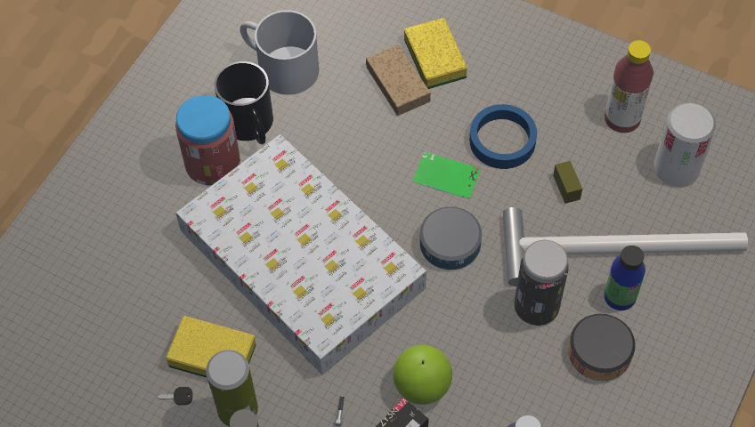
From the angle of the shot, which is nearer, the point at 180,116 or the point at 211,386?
the point at 211,386

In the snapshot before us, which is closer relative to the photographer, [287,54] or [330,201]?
[330,201]

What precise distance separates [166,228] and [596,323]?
0.61 m

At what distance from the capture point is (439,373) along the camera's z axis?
1779 millimetres

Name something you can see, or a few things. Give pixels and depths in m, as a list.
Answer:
- box (398,80): 2.059 m

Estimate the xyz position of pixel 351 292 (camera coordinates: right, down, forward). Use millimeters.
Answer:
(-35, 104, 1852)

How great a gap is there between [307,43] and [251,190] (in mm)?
283

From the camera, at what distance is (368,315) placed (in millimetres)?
1835

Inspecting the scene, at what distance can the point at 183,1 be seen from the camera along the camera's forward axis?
7.116 ft

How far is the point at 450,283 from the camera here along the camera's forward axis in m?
1.92

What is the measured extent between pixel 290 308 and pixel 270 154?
243mm

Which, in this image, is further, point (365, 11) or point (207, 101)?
point (365, 11)

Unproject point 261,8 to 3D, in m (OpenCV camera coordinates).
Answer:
(-0.179, -0.317, 2.160)

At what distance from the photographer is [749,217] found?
6.439 feet

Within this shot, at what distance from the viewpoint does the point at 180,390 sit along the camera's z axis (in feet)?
6.03

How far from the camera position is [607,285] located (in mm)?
1871

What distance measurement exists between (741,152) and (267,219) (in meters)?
0.69

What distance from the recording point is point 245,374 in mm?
1707
